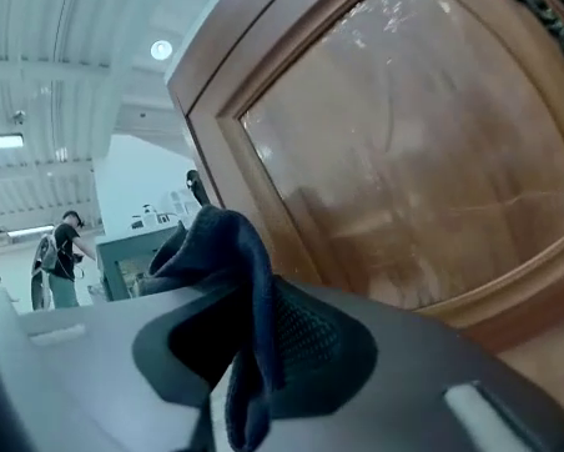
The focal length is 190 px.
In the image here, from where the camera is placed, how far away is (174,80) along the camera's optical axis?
0.524 ft

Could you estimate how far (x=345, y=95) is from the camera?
9.9cm

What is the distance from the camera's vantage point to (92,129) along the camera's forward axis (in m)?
1.722

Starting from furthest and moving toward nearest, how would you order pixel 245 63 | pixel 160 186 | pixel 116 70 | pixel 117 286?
pixel 160 186 → pixel 116 70 → pixel 117 286 → pixel 245 63

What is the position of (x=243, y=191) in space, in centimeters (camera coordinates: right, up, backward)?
(-3.1, 2.8, -15.1)

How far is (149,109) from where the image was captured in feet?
15.799

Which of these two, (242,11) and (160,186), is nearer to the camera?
(242,11)

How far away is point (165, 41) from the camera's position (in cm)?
253.4

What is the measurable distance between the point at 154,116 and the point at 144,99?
93.4 cm

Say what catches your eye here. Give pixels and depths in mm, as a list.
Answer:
- cloth (238, 261): 103 mm

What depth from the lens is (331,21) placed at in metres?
0.078

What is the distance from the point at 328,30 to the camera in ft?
0.271

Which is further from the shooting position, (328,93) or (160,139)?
(160,139)

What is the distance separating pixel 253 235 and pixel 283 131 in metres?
0.081

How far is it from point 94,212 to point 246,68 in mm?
5843

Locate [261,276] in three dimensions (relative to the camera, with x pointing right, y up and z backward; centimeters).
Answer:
(-1.0, -2.6, -9.7)

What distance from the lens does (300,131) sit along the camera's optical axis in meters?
0.122

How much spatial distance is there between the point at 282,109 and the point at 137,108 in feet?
24.522
